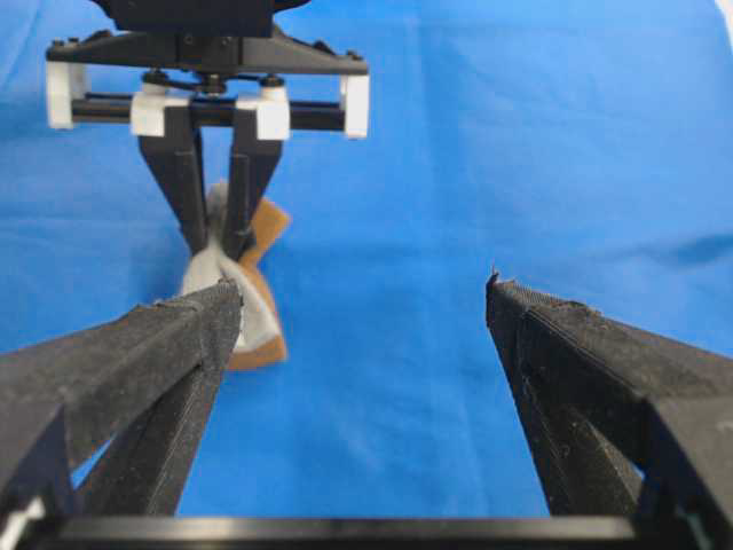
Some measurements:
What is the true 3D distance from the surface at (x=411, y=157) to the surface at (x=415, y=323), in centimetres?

The Euclidean distance from the surface at (x=411, y=157) to the surface at (x=415, y=323) measures 11.5 centimetres.

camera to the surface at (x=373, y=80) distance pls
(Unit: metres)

The distance between the lens and the surface at (x=373, y=80) is 0.477 metres.

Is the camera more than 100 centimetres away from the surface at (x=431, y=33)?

No.

